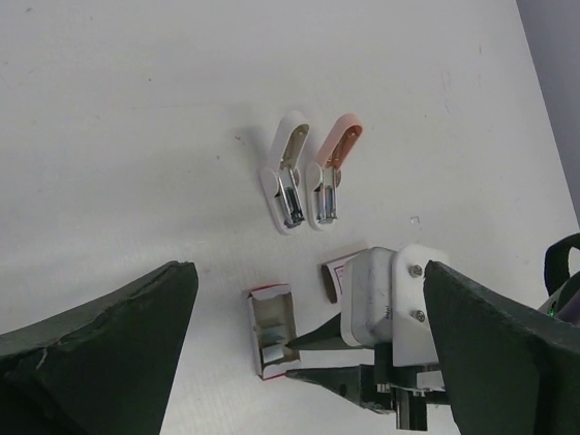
Question: Report the depth value at the table @ (x=130, y=121). Tell me briefly.
Answer: About 12.6 in.

Question: Which is at a greater distance from the camera, the spot at (x=139, y=136) or the spot at (x=281, y=262)? Tell me briefly.
Answer: The spot at (x=281, y=262) lies farther out.

Question: Where along the depth axis is the spot at (x=73, y=58), counting from the camera? Tell me briefly.
Answer: It's roughly 12.1 in from the lens.

